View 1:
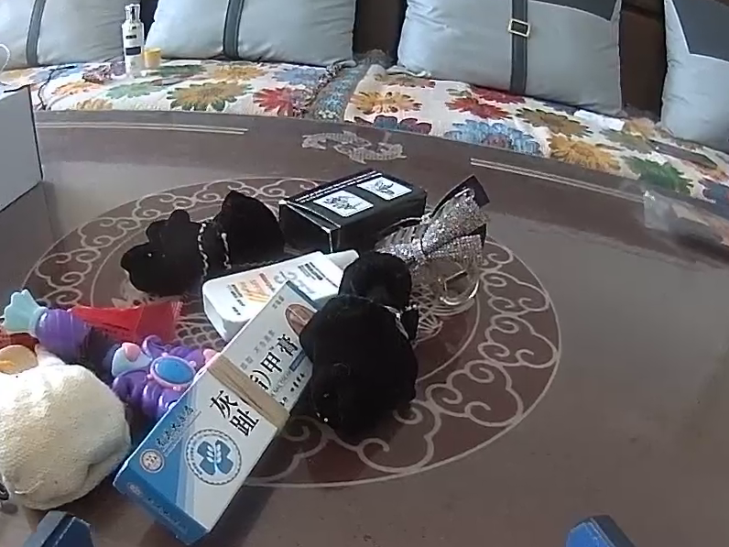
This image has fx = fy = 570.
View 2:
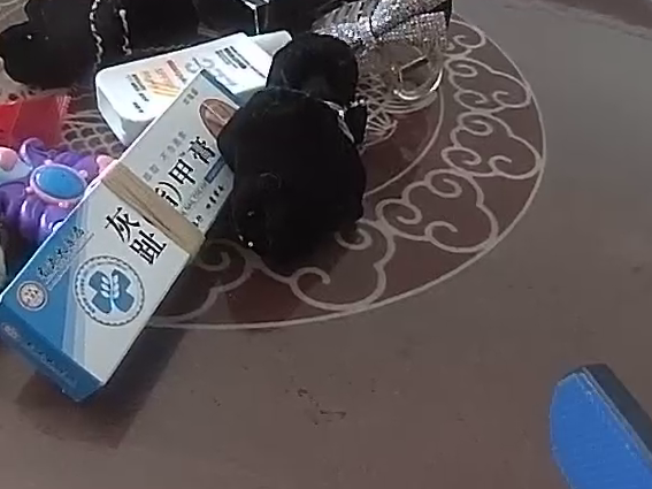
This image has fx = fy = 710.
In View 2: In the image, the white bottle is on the left.
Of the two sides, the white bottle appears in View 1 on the left.
